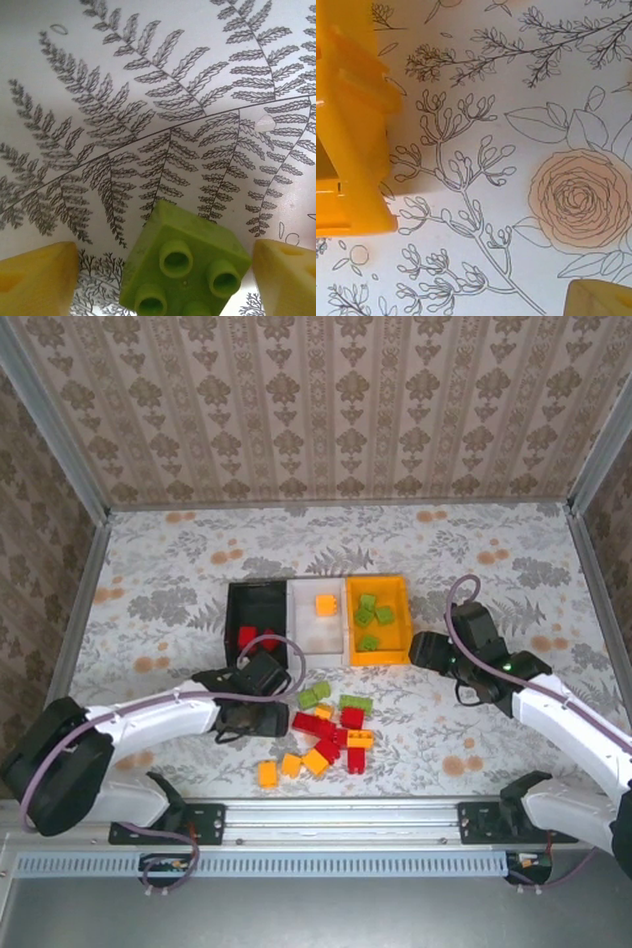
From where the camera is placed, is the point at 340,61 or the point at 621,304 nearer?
the point at 621,304

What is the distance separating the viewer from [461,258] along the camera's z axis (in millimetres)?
203

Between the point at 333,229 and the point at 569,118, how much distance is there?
103mm

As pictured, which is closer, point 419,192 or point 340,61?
point 340,61

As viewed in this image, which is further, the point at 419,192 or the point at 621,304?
the point at 419,192

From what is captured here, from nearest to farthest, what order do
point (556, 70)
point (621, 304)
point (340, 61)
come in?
point (621, 304) < point (340, 61) < point (556, 70)

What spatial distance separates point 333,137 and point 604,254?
111 mm

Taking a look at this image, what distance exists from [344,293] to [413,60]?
10.9 centimetres

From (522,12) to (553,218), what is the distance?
0.286 ft

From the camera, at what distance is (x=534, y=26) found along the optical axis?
20.6 cm

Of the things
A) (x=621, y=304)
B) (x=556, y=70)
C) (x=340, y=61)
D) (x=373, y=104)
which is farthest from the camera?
(x=556, y=70)

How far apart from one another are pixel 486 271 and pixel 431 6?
11.9cm

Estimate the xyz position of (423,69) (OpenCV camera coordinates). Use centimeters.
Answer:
(-2.3, -4.0, 21.4)

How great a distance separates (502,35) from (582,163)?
0.063 metres

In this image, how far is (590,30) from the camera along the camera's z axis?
20.1 cm

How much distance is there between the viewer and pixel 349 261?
0.697ft

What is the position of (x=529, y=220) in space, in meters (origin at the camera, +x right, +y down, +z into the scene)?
(0.022, 0.024, 0.199)

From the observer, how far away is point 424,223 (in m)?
0.207

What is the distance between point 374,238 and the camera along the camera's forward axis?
0.211 meters

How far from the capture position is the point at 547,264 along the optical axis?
196mm

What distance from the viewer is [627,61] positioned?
0.646 ft

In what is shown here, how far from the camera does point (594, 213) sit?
194mm

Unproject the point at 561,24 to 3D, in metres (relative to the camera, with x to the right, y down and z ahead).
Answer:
(0.036, -0.056, 0.203)
